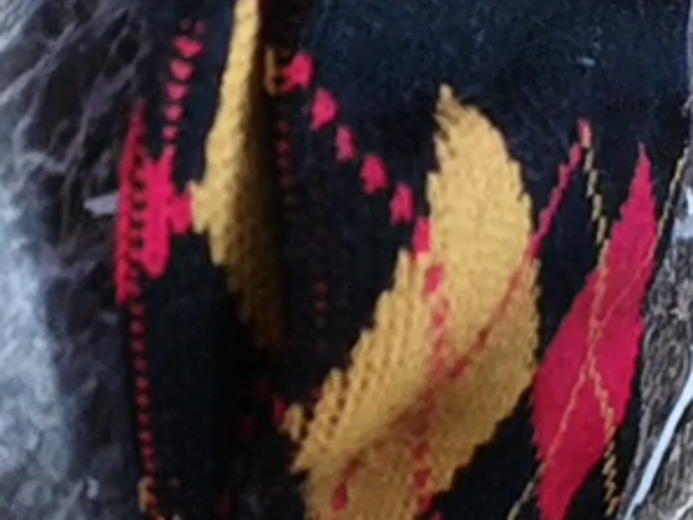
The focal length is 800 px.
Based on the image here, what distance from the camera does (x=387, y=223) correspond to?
0.224 ft

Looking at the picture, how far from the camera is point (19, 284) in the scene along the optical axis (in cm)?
6.0

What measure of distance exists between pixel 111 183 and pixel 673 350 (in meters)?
0.118

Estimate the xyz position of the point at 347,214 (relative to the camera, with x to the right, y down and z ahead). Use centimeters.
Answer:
(0.0, -0.4, 6.6)

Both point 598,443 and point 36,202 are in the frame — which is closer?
point 36,202

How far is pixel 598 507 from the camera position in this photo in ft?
0.376

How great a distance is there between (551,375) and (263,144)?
47 mm

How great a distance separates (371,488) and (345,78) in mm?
39

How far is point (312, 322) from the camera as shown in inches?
2.57

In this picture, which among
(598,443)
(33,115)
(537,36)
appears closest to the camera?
(33,115)

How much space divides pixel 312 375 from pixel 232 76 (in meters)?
0.025

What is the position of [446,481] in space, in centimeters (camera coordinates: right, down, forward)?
(1.1, 2.4, 8.5)

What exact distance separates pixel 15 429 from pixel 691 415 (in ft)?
0.465

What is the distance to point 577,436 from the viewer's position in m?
0.101

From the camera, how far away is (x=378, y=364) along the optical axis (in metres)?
0.070

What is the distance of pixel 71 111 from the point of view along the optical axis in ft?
0.200

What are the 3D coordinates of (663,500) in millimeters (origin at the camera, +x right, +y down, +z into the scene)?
(68, 51, 158)

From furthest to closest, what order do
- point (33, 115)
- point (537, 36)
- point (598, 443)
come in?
point (598, 443), point (537, 36), point (33, 115)

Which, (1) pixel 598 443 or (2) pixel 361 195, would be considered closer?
(2) pixel 361 195

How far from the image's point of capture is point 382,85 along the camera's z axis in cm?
6.8

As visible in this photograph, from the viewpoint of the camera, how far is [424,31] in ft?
0.234
